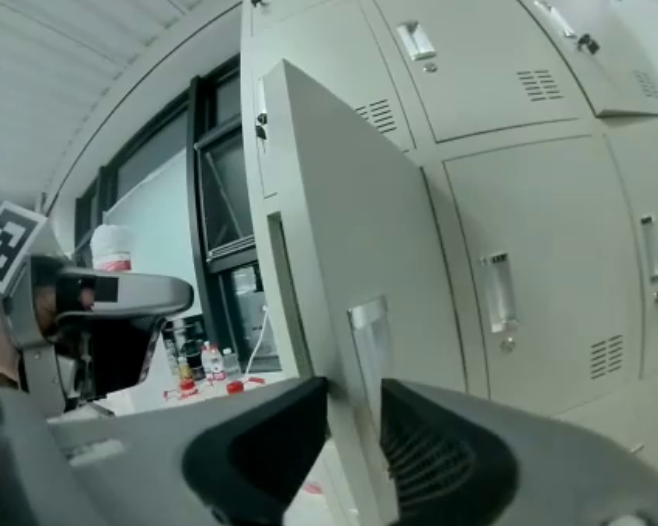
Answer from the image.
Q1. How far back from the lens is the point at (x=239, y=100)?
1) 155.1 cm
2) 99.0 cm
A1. 1

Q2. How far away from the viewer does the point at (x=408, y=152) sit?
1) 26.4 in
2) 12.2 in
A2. 2

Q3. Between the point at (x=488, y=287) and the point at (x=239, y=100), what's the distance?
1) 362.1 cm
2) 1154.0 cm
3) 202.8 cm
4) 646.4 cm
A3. 3

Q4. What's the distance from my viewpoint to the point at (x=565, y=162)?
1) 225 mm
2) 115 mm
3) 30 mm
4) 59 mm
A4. 1

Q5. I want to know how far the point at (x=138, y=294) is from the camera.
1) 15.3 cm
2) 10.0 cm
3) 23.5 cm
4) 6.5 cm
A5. 1

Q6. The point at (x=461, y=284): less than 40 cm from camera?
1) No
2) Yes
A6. 2

